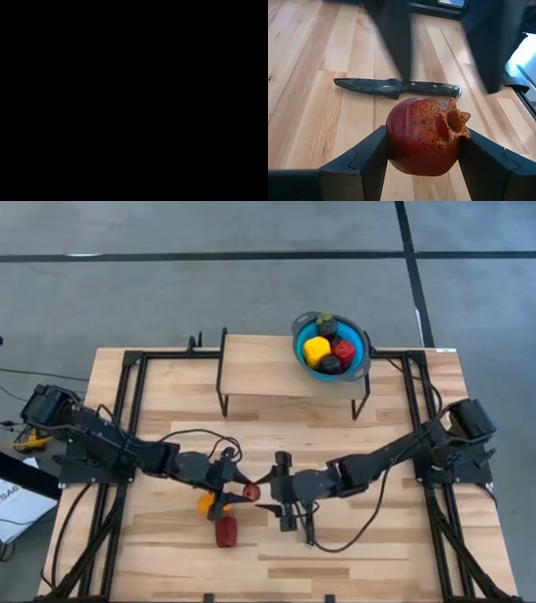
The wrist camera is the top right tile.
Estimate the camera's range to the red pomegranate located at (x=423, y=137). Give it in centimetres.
Around 9 cm.
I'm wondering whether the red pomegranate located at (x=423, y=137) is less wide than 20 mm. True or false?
False.
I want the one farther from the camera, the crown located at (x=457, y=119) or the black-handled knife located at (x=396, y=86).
The black-handled knife.
